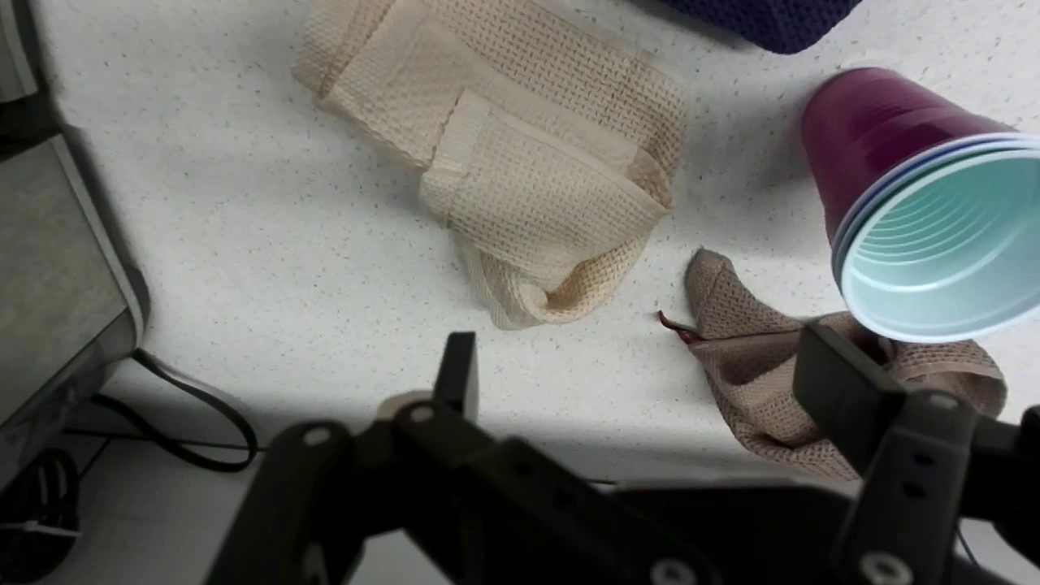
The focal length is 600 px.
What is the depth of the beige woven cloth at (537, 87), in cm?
31.7
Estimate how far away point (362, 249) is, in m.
0.420
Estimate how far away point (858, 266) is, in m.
0.269
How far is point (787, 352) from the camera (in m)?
0.407
